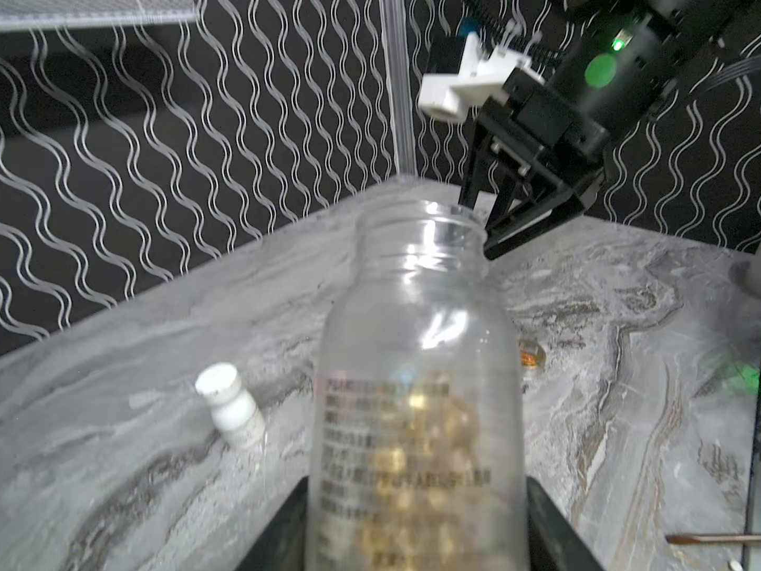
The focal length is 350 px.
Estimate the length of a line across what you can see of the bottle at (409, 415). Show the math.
Actual size ≈ 4.5 cm
Edges: (315, 415), (521, 415)
Size in the image = 521 - 315 = 206 px
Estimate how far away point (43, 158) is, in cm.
44.8
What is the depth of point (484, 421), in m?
0.071
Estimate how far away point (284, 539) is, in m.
0.075
